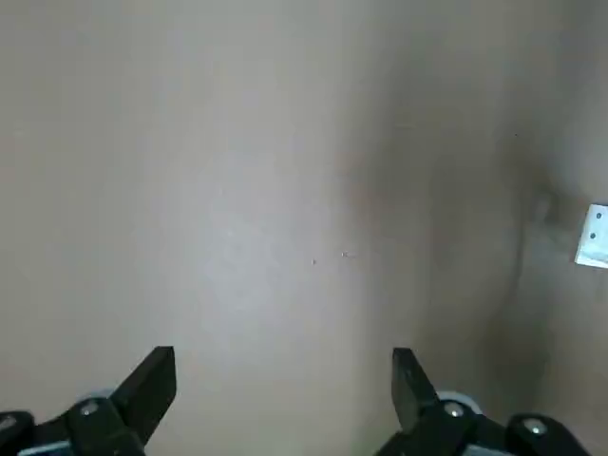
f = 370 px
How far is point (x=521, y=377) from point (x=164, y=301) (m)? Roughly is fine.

0.64m

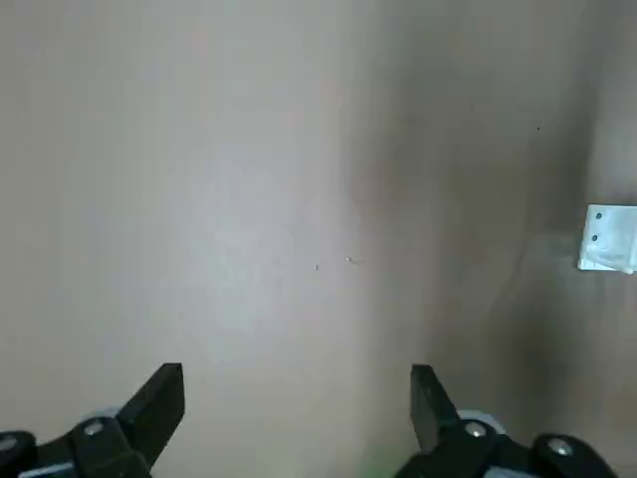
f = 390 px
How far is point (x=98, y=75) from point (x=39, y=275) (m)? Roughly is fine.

0.32m

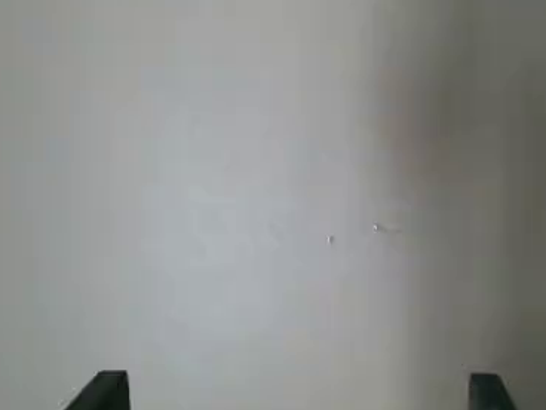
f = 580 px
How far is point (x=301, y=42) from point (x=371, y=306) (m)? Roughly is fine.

0.29m

